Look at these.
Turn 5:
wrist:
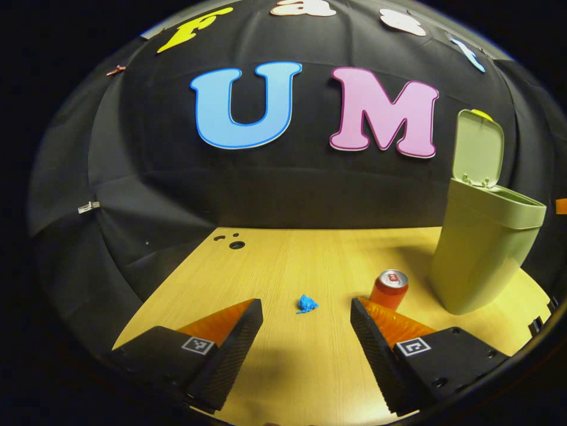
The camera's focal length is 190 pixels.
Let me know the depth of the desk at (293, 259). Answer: 507 mm
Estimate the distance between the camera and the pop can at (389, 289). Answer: 251 mm
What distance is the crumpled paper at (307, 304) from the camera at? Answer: 330 mm
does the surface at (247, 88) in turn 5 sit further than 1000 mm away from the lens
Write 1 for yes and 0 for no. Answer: 0
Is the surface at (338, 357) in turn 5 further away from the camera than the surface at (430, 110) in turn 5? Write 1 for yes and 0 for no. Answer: 0
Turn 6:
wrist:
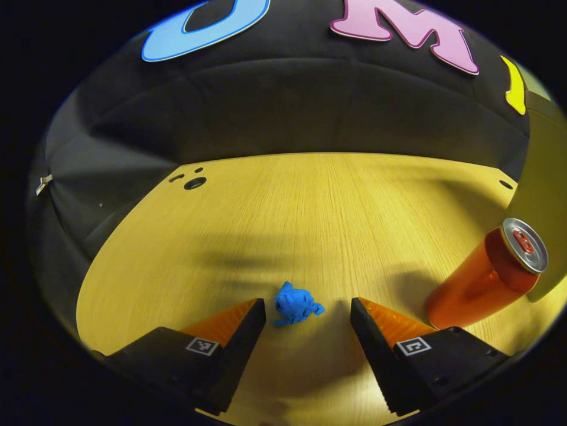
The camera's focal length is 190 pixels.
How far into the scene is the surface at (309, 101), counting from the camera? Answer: 302 mm
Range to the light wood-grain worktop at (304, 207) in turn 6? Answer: 270 mm
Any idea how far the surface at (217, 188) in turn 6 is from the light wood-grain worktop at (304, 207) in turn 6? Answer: 179 mm
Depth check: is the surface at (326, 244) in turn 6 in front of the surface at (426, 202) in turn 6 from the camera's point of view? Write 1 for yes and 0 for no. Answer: 1
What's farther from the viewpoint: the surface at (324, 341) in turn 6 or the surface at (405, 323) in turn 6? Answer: the surface at (324, 341) in turn 6
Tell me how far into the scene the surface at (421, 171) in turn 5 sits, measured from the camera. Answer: 480 mm
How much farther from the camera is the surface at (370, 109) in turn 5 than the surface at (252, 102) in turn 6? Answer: 110 mm
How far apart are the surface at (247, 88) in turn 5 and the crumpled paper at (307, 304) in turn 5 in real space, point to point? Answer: 638 mm
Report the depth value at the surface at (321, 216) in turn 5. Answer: 615 mm
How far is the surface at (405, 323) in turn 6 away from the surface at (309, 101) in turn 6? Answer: 390 mm
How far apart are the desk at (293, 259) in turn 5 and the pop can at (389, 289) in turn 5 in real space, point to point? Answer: 295 mm
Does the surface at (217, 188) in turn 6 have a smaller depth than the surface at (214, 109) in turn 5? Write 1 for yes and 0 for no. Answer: 1
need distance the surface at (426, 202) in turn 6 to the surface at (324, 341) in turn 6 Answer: 282 mm
